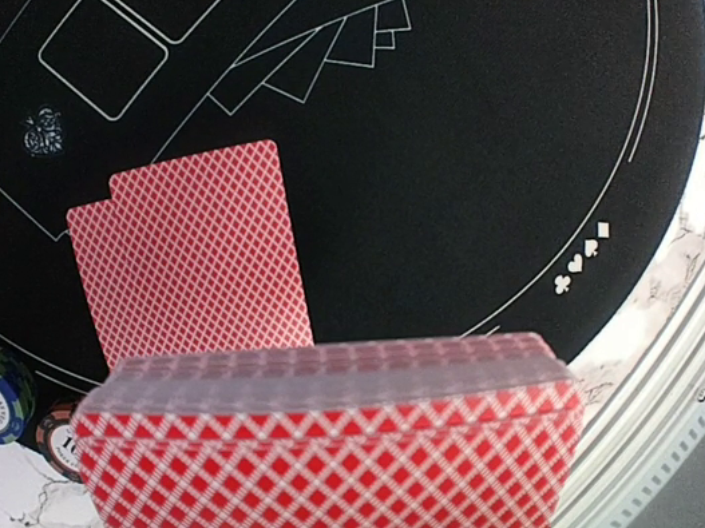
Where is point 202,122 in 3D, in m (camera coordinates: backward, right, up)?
(-0.148, -0.052, 0.050)

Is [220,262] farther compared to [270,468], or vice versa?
[220,262]

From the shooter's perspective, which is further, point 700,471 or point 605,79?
point 700,471

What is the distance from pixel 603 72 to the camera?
0.553 ft

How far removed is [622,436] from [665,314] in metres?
0.08

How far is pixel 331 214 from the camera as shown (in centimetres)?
16.4

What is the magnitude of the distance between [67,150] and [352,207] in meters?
0.11

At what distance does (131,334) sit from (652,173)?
0.801 ft

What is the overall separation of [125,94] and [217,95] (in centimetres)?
3.5

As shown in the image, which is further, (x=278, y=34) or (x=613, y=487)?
(x=613, y=487)

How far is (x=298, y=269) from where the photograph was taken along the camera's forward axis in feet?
0.54

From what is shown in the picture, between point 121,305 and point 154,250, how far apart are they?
26 millimetres

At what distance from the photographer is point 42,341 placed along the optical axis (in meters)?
0.15

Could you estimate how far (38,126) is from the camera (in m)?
0.14

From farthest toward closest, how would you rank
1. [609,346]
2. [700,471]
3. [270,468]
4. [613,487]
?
[700,471], [613,487], [609,346], [270,468]

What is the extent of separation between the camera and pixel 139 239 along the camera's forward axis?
0.15 metres

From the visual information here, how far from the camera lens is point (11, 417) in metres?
0.14

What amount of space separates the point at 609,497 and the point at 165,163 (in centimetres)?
32.2

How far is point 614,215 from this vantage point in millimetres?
185

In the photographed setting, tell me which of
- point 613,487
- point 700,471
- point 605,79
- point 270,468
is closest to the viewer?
point 270,468

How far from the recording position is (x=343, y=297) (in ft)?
0.56

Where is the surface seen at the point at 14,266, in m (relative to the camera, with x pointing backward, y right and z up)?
(-0.146, -0.135, 0.000)

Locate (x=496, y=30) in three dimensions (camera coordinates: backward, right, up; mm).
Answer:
(-157, 58, 93)
